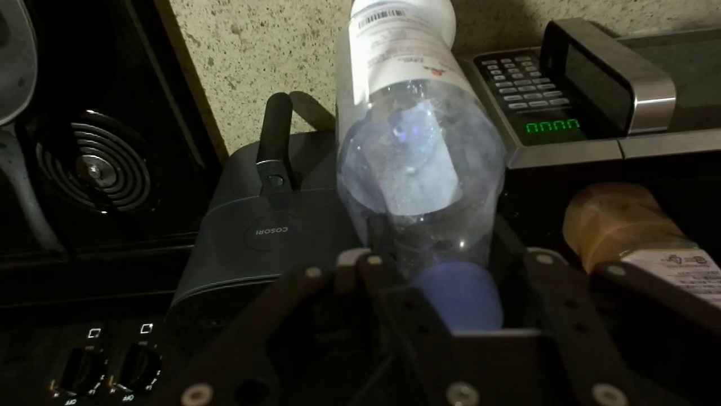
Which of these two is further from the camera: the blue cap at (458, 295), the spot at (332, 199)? The spot at (332, 199)
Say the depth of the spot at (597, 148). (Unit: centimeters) 32.7 centimeters
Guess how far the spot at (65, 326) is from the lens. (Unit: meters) 0.569 meters
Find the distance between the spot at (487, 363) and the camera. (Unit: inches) 3.4 inches
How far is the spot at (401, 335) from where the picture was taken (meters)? 0.087 meters
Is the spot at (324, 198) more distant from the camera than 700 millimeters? No
